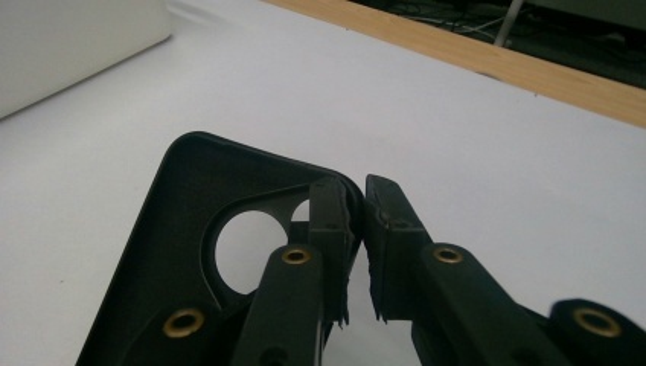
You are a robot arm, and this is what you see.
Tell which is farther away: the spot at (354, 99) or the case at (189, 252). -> spot at (354, 99)
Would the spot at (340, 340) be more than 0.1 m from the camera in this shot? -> Yes.
